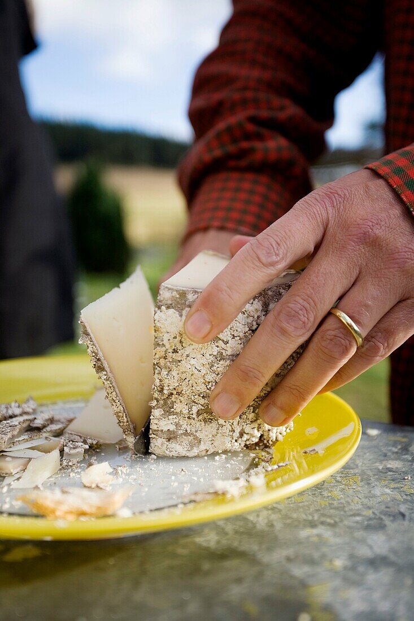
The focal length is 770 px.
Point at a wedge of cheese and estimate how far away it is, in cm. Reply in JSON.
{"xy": [205, 367], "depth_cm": 35.7}
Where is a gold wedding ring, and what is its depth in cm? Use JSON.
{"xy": [348, 325], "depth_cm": 34.9}
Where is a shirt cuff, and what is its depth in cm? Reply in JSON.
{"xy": [242, 202], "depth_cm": 49.6}
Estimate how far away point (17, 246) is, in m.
0.682
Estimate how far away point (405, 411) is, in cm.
50.7
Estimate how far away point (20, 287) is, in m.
0.696
